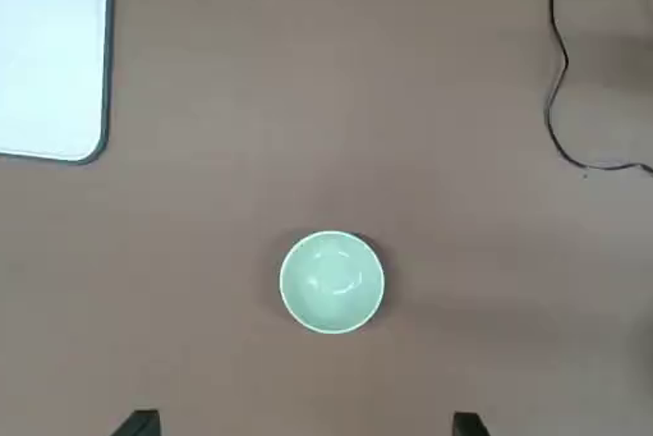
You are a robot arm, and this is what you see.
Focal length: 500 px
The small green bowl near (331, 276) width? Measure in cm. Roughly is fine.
13

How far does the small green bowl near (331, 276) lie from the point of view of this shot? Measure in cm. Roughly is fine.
62

